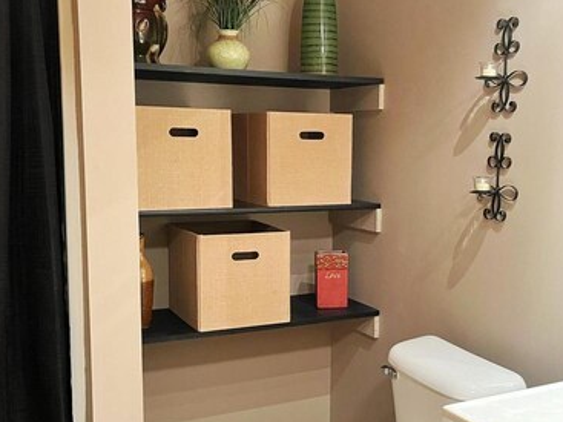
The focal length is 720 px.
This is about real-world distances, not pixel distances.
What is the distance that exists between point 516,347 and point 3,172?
58.8 inches

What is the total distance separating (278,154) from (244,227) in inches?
16.9

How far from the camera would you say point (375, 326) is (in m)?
2.92

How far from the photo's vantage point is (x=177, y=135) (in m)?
2.58

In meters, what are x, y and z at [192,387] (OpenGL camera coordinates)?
(-0.37, -0.74, -3.07)

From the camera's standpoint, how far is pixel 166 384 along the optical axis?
9.89 ft

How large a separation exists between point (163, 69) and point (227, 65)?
0.30 metres

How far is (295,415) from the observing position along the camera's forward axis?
3278mm

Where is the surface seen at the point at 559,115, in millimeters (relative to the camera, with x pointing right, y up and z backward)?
(775, 266, -1967)

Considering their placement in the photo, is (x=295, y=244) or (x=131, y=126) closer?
(x=131, y=126)

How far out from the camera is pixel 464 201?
7.75 feet

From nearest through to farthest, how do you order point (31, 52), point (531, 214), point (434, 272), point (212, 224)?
point (31, 52) → point (531, 214) → point (434, 272) → point (212, 224)

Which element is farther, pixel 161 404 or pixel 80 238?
pixel 161 404

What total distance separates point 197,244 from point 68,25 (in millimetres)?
988

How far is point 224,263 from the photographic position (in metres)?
2.64

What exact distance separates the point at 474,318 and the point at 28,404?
1.35 m

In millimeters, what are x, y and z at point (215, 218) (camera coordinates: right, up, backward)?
(-268, -33, -3012)

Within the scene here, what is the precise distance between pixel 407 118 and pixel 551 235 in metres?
0.85

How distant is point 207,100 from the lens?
297 centimetres

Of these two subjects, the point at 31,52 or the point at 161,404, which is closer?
the point at 31,52

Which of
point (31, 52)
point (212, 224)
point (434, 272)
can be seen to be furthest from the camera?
point (212, 224)

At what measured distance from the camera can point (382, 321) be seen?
2.88 metres

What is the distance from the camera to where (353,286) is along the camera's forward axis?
310cm
